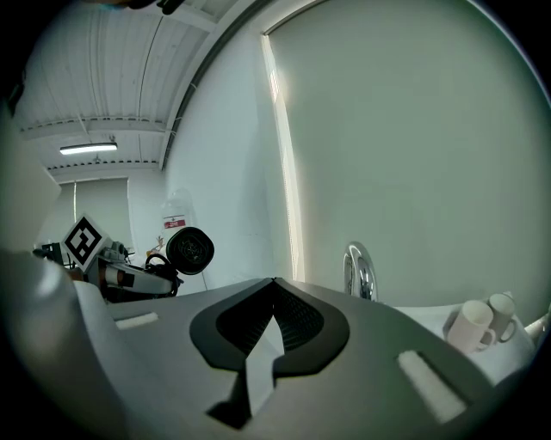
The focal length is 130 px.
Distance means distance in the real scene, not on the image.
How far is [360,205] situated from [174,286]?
0.495 meters

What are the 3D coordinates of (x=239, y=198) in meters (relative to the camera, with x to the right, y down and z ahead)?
(-0.155, -0.080, 0.536)

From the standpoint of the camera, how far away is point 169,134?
1699 millimetres

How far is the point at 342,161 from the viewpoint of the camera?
0.387 metres

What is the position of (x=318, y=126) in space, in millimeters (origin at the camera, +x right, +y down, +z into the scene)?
(160, -340, 419)

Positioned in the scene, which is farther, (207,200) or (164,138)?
(164,138)

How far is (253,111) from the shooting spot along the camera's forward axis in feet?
1.438

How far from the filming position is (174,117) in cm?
135.9

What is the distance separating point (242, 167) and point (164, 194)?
3.997m

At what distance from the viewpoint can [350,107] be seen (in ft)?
1.091

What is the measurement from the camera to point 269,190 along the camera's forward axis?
0.436 m

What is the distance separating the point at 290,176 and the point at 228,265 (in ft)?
1.838

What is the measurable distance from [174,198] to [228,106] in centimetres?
92.9

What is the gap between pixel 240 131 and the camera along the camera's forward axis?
50.1 cm

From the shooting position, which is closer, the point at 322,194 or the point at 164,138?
the point at 322,194

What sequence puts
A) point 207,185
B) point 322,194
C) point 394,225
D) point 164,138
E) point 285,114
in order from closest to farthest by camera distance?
point 394,225 → point 322,194 → point 285,114 → point 207,185 → point 164,138

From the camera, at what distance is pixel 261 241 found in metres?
0.474

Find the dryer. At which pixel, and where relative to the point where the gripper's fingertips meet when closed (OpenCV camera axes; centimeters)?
[190,250], offset (-11.3, -0.6, 5.4)
